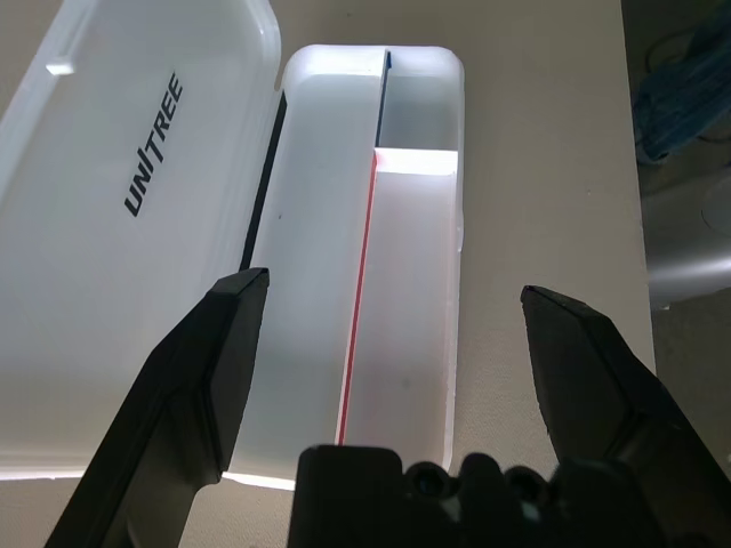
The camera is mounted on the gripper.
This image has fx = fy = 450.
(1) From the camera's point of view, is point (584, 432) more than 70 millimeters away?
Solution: Yes.
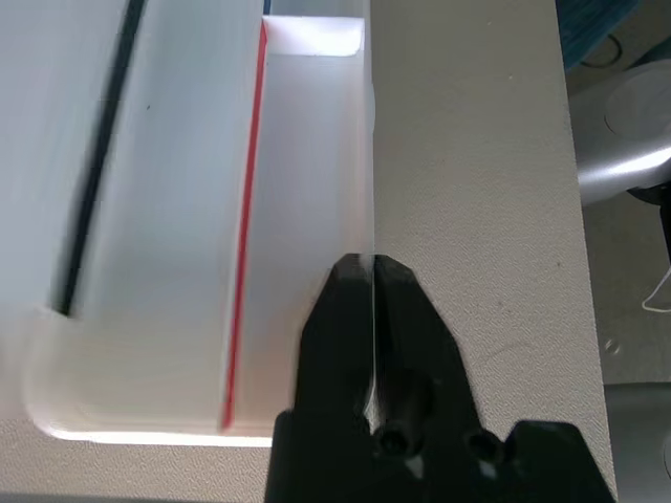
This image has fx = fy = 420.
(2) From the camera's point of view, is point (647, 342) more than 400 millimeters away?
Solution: Yes.
